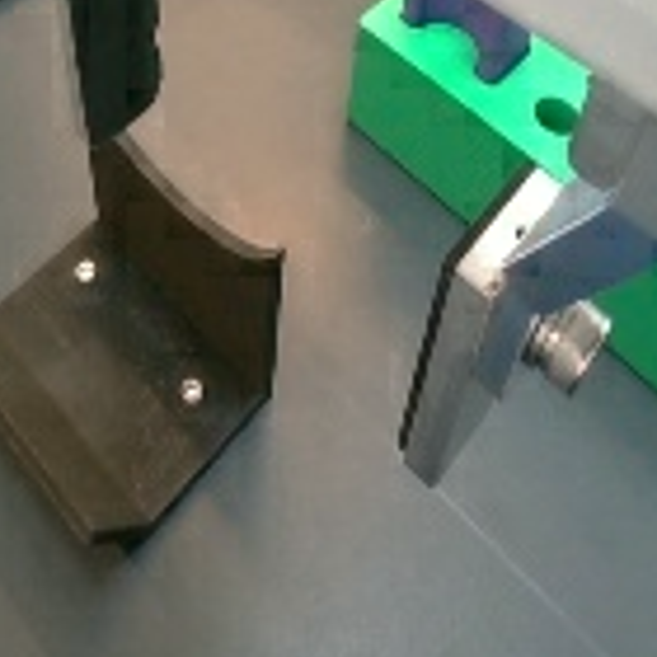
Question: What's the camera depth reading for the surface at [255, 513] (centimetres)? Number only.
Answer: 31.4

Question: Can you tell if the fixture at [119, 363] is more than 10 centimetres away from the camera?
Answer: yes

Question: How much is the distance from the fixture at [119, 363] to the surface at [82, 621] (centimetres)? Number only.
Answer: 9.3

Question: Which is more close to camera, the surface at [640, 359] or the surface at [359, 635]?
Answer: surface at [359, 635]

